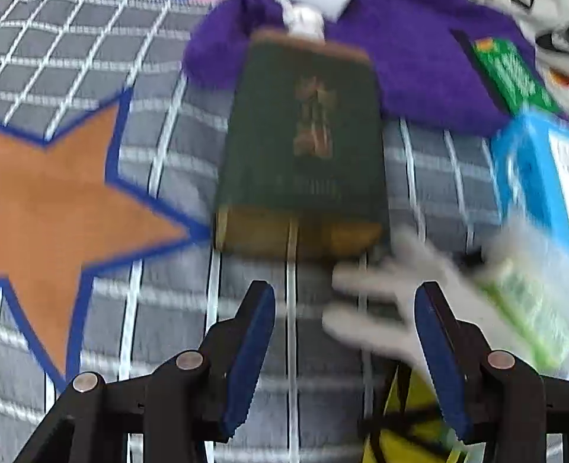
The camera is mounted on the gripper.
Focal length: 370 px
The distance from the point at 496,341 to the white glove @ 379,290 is 6.8 cm.
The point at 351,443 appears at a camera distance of 17.1 cm.
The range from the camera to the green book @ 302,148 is 16.1 cm.
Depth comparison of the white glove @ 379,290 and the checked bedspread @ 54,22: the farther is the checked bedspread.
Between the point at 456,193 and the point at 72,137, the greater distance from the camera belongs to the point at 456,193.
